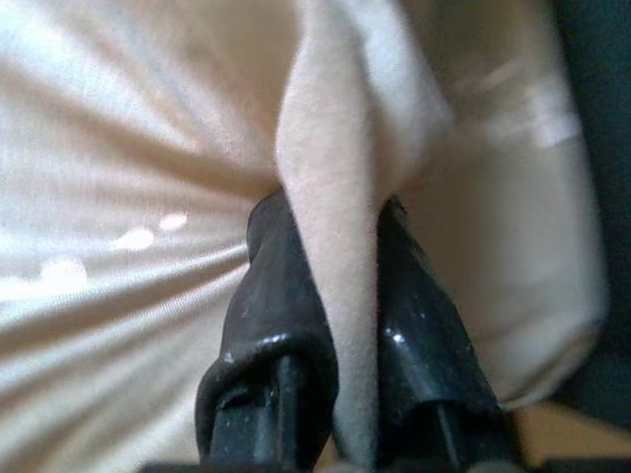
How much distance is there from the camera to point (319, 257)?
2.27 inches

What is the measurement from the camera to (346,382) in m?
0.057

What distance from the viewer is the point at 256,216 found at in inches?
3.25

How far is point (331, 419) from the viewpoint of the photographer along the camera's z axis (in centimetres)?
5.8

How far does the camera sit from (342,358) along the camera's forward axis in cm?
5.6
